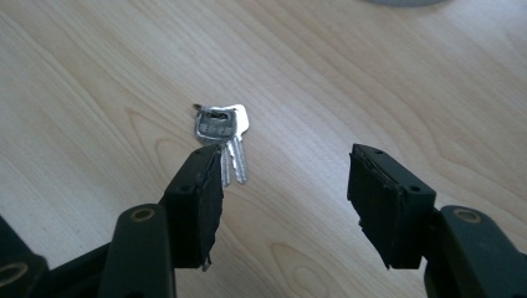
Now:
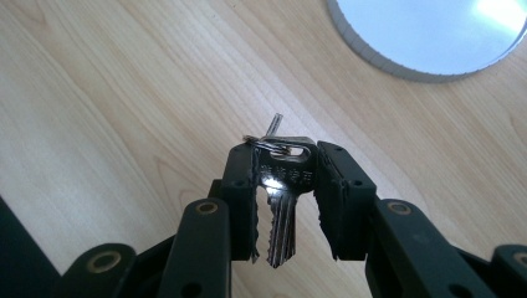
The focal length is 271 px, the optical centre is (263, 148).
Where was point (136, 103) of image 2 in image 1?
[103, 56]
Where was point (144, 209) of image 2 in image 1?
[118, 164]
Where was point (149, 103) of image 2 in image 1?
[117, 54]
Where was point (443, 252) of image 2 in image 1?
on the gripper
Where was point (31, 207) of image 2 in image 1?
out of view
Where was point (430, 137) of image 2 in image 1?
[425, 59]
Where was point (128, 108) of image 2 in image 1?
[95, 61]
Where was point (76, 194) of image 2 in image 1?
[42, 156]
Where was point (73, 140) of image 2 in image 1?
[37, 100]
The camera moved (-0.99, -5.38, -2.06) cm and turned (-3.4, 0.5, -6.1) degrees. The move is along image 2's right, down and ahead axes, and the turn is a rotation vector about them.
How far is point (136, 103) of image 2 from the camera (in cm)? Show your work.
Match in image 1: (103, 56)
Lens distortion: small
With the camera's turn undone = (103, 56) rotated by (3.4, -0.5, 6.1) degrees = (108, 20)
Shift in y = 20 − 103 = -83 px
Pixels from centre = 20 − 148 = -128 px
Depth = (focal length × move down − pixels from centre × move ahead) ÷ shift = (271 × (-5.38) − (-128) × (-2.06)) ÷ (-83) = (-1457.98 − 263.68) ÷ (-83) = -1721.66 ÷ (-83) = 20.7 cm
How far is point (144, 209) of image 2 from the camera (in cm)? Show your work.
Match in image 1: (118, 164)
Lens distortion: small
With the camera's turn undone = (118, 164) rotated by (3.4, -0.5, 6.1) degrees = (115, 132)
Shift in y = 132 − 209 = -77 px
Pixels from centre = 132 − 148 = -16 px
Depth = (focal length × move down − pixels from centre × move ahead) ÷ shift = (271 × (-5.38) − (-16) × (-2.06)) ÷ (-77) = (-1457.98 − 32.96) ÷ (-77) = -1490.94 ÷ (-77) = 19.4 cm
